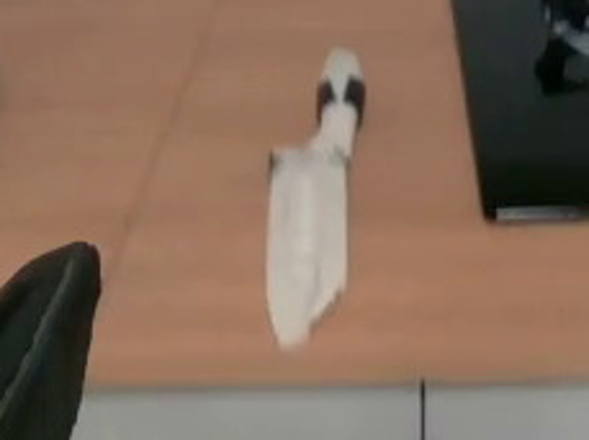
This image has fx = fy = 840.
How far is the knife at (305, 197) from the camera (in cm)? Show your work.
True span ≈ 4.1 cm
Edge pixels: (267, 194), (349, 202)
Span in pixels = sqrt((349 - 267)^2 + (202 - 194)^2) = 82 px
Depth = focal length * true span / span in pixels = 840 * 4.1 / 82 = 42.0 cm
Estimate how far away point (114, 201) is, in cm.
45.1
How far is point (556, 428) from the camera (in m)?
0.417
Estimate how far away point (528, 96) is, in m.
0.495
